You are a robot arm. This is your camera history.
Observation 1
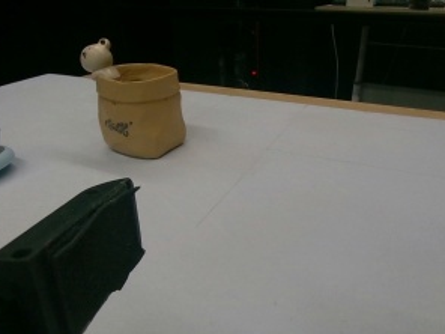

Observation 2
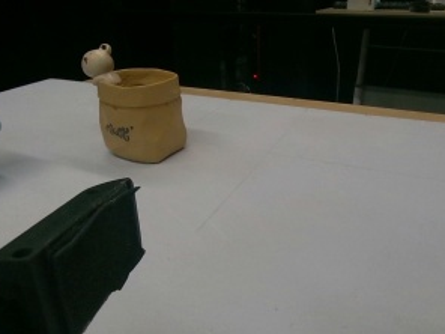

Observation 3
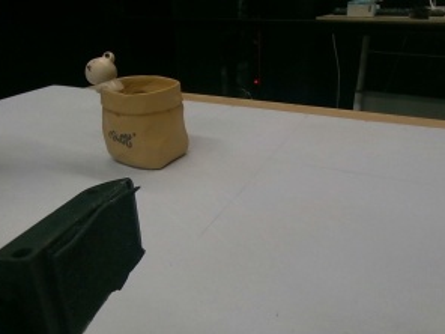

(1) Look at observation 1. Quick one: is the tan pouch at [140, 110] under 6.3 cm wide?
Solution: No
